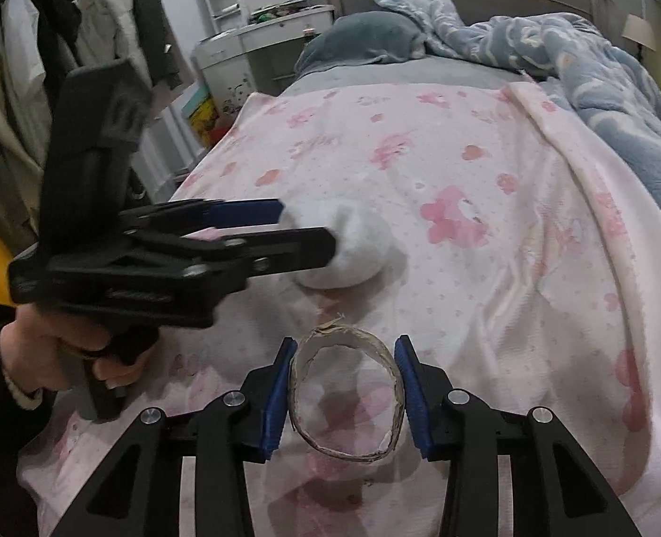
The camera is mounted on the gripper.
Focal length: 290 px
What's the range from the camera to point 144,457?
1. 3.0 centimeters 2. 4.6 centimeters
2.
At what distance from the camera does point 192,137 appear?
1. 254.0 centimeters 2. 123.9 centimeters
2.
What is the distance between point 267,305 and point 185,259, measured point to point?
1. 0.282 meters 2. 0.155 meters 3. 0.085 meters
3.
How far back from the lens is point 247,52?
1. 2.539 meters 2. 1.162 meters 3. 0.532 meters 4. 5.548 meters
2.
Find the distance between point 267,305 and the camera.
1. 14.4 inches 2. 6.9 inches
2.
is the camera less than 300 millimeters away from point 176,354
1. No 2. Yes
2.
